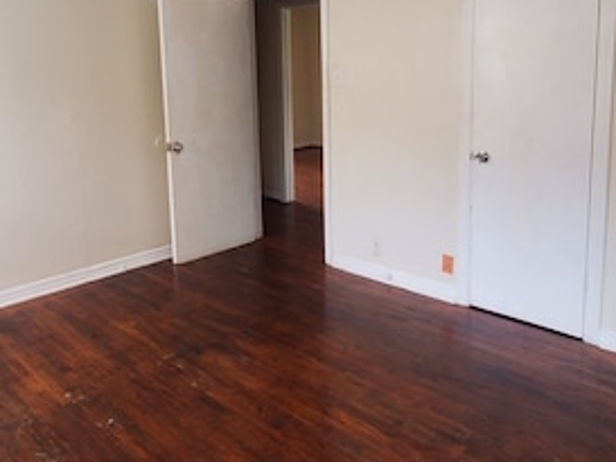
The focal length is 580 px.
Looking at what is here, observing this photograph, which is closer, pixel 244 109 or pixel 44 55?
pixel 44 55

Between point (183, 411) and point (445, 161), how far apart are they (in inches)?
79.2

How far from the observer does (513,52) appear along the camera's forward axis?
307 cm

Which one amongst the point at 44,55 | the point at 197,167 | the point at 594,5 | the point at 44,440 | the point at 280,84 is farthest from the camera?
the point at 280,84

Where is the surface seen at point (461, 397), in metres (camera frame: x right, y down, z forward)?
(0.61, 0.68, 2.73)

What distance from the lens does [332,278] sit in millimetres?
4023

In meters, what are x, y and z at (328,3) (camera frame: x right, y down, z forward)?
(0.11, -1.54, 3.74)

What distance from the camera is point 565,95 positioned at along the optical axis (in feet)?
9.75

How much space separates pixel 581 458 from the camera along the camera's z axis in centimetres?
239

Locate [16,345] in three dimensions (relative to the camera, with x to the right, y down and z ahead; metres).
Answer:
(-1.58, 0.61, 3.00)

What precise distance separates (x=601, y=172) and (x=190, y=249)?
2646mm

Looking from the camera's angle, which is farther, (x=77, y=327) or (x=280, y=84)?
(x=280, y=84)

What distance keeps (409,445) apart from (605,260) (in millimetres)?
1402

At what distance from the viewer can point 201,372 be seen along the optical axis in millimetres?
2814

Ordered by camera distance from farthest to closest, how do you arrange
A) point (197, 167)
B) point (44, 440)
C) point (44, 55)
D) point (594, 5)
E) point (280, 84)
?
point (280, 84), point (197, 167), point (44, 55), point (594, 5), point (44, 440)

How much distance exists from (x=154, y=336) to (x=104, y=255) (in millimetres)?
1084

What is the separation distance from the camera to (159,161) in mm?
4178

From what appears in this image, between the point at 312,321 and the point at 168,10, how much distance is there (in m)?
2.29

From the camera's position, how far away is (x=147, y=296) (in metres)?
3.67

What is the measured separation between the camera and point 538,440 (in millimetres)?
2474

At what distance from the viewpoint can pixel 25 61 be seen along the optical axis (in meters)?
3.23

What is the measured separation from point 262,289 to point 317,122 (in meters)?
5.54

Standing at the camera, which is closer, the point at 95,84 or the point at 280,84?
the point at 95,84
